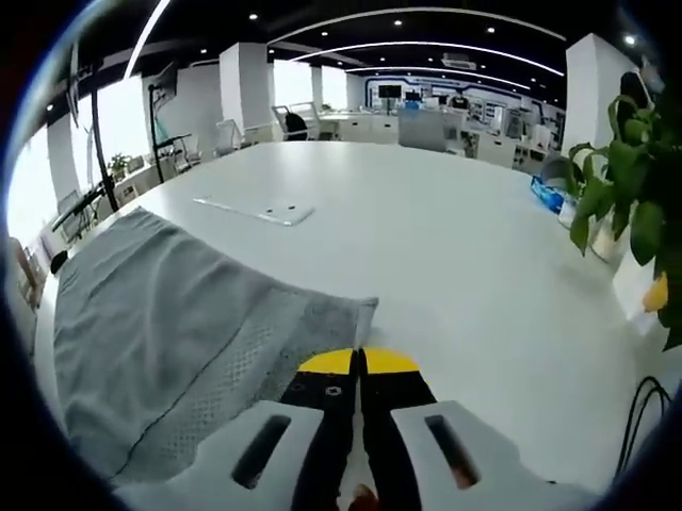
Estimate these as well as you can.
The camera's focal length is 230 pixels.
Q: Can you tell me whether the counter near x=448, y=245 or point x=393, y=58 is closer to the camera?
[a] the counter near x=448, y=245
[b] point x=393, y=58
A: a
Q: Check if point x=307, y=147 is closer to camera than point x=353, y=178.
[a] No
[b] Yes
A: a
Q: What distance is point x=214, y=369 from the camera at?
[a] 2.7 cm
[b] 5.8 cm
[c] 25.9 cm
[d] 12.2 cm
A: d
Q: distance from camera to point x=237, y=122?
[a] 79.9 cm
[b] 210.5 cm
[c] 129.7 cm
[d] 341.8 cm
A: d
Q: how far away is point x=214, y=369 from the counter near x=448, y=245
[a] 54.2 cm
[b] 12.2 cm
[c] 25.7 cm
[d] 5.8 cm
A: c
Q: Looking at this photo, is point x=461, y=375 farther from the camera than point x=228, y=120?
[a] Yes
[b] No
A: b
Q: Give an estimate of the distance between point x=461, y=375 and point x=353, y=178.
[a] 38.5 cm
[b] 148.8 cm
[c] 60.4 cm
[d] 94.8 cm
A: a
